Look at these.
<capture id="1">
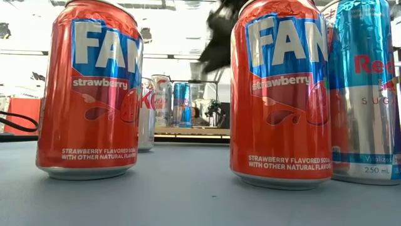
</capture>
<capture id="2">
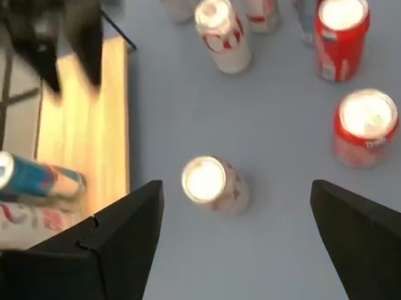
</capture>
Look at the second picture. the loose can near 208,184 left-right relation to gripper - Left
